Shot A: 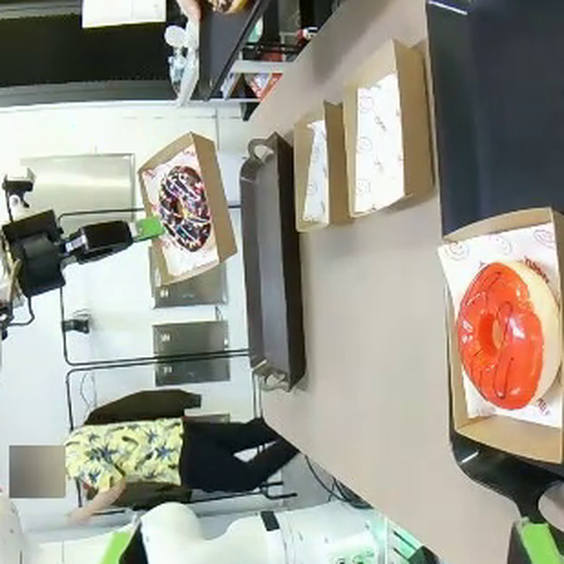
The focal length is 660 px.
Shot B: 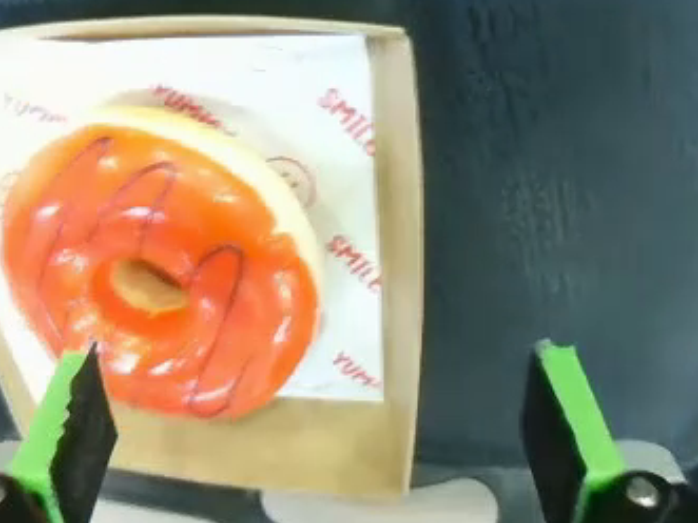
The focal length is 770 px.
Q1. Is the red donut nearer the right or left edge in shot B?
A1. Left.

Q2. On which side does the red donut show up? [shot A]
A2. Right.

